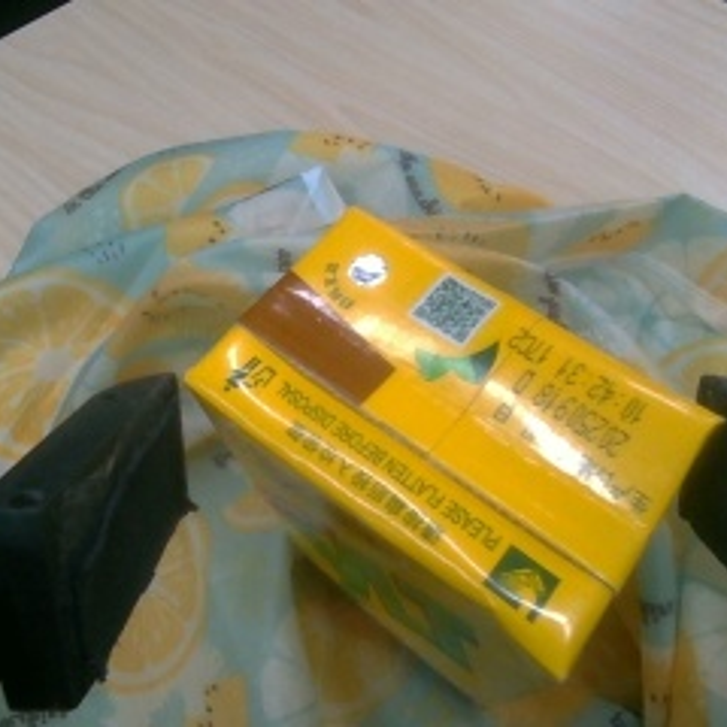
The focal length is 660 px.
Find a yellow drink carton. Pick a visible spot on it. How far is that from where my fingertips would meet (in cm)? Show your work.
Where the fingertips would meet: pixel (423, 401), depth ≈ 11.2 cm
Yellow drink carton: pixel (468, 455), depth ≈ 8.6 cm
Ahead = object depth − fingertip depth = 8.6 − 11.2 = -2.6 cm
Right of the fingertips ≈ 0.4 cm
Down from the fingertips ≈ 0.6 cm
Total distance = √(ahead² + right² + down²) = √((-2.6)² + 0.4² + 0.6²) = 2.7 cm
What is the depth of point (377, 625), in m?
0.170
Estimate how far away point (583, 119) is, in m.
0.269
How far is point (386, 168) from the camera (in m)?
0.205
